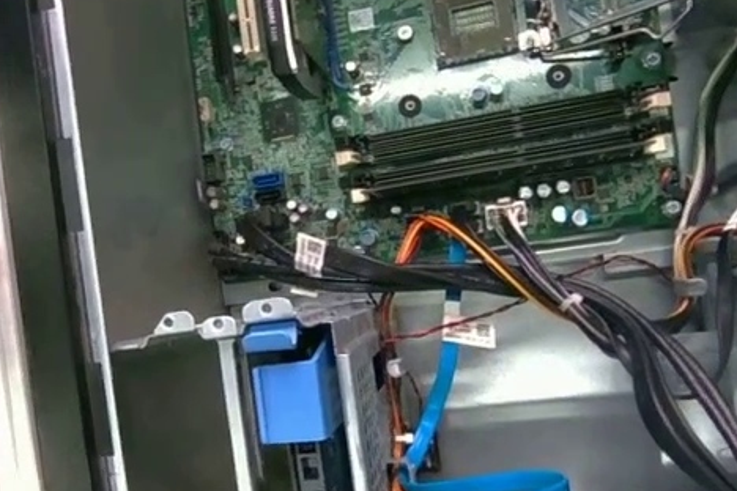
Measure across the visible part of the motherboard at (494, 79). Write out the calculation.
Physical size ≈ 25.0 cm
Edge pixels: (196, 79), (671, 79)
Size in the image = 671 - 196 = 475 px
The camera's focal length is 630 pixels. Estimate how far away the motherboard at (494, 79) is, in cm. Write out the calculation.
Depth = focal length · physical size / size in the image = 630 · 25.0 / 475 = 33.2 cm
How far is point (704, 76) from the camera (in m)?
0.304
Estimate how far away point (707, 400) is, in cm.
22.2
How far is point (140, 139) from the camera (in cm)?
28.5
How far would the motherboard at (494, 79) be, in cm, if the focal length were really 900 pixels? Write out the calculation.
Depth = focal length · physical size / size in the image = 900 · 25.0 / 475 = 47.4 cm
